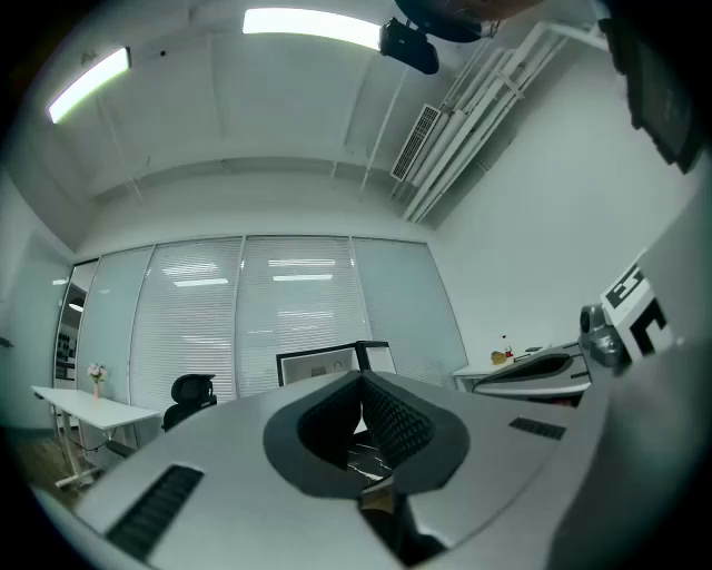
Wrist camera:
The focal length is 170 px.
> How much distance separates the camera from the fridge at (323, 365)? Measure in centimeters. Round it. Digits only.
96
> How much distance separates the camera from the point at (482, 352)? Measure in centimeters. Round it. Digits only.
147
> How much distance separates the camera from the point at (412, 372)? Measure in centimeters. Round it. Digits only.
136
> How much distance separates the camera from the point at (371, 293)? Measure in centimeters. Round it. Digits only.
160
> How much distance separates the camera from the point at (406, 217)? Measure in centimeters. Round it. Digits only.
217
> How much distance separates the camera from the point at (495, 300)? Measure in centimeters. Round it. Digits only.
141
